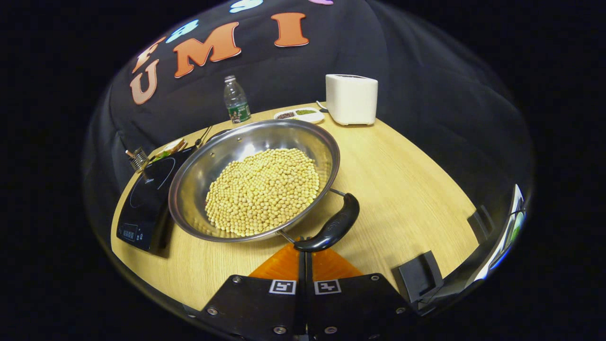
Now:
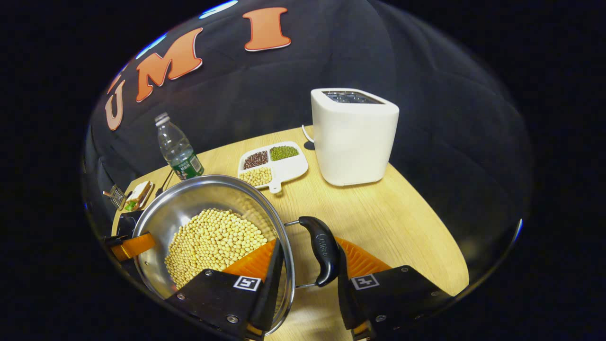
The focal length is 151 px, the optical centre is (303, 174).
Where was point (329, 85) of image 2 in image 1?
[337, 73]
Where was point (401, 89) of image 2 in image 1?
[392, 80]
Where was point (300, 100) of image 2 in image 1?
[314, 85]
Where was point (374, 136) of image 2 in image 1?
[364, 94]
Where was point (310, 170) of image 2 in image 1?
[325, 120]
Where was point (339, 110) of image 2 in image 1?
[345, 80]
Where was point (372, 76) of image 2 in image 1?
[370, 68]
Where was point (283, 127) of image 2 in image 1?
[302, 102]
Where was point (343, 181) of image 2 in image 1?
[347, 121]
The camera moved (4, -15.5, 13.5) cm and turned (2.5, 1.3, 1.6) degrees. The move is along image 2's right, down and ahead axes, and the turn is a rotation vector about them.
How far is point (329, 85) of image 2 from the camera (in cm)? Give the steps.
In image 1: (337, 73)
Lens distortion: too large to triangulate
Depth ≈ 47.2 cm
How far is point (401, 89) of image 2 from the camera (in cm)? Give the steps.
In image 1: (392, 80)
Lens distortion: too large to triangulate
Depth ≈ 41.3 cm
